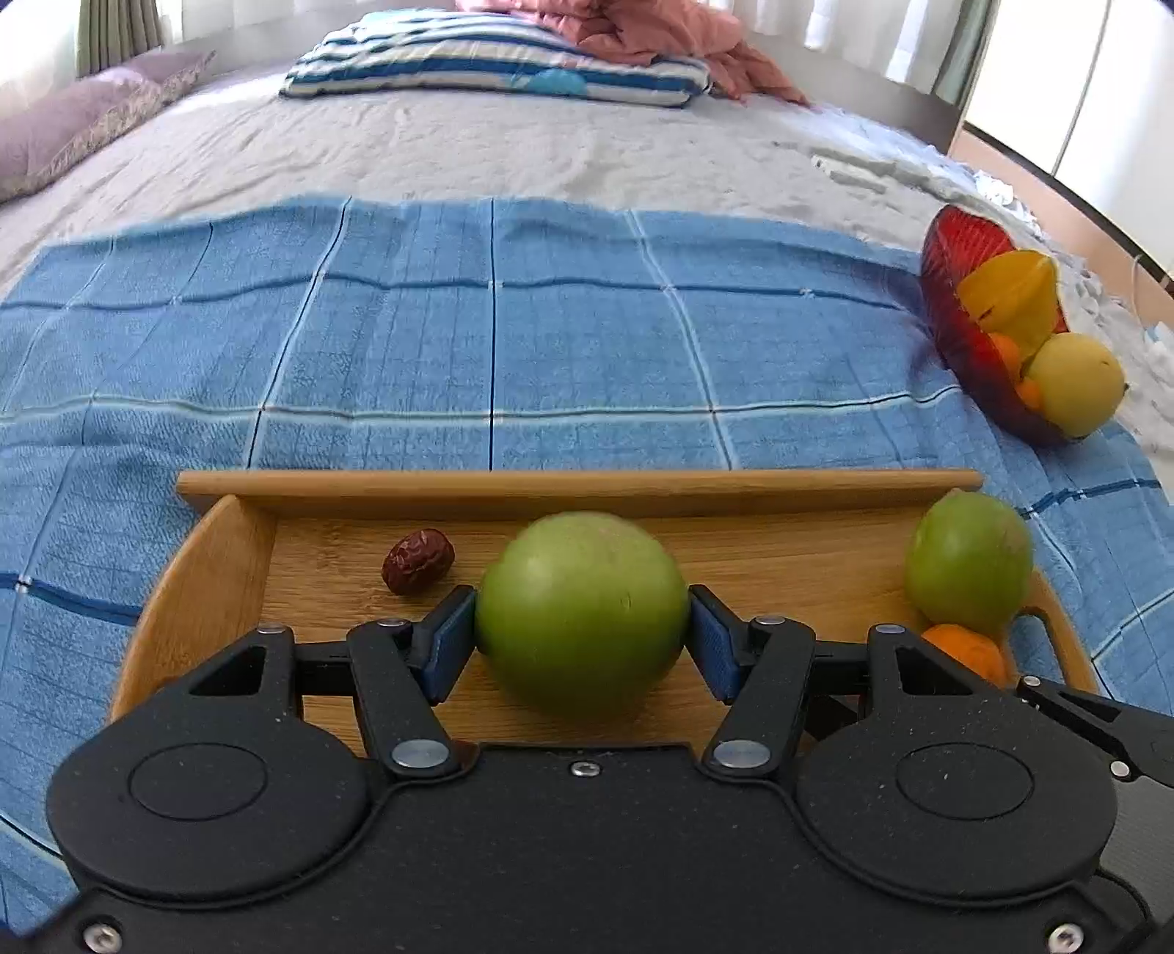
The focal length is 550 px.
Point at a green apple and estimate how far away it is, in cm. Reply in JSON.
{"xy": [584, 610], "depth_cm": 12.0}
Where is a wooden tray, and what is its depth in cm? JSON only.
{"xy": [573, 489], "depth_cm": 20.0}
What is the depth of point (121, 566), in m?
0.16
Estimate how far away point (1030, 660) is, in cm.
18.1
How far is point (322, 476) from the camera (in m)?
0.19
